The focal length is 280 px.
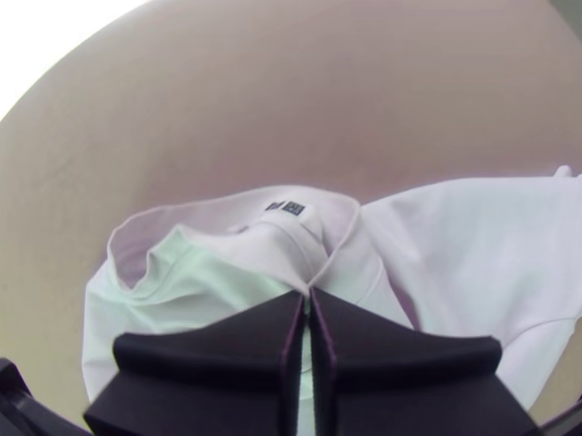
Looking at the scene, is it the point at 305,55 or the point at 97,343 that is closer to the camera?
the point at 97,343

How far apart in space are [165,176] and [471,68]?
0.276 m

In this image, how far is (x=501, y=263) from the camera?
0.161 metres

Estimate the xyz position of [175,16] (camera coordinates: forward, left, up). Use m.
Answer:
(0.187, 0.107, 0.181)

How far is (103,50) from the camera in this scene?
0.181m

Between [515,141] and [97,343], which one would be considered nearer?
[97,343]

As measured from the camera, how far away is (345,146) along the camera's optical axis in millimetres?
175

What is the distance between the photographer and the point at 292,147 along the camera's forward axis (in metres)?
0.173

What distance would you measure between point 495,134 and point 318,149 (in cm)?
16.0

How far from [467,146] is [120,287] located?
25.8 cm

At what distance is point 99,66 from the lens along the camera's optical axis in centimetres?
17.9

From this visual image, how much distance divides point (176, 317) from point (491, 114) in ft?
0.928

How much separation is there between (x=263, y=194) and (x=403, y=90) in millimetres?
131

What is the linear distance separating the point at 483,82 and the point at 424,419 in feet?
0.905

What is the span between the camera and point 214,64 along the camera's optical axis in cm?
18.0

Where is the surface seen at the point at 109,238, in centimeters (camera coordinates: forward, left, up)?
(15.9, 12.3, -1.3)

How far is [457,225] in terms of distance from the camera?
6.46 inches

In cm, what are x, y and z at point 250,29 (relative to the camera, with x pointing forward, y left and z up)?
(18.6, 3.5, 15.2)

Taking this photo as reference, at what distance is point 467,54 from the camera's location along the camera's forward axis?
19.5 cm

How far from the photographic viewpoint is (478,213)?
165mm

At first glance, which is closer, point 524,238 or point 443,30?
point 524,238
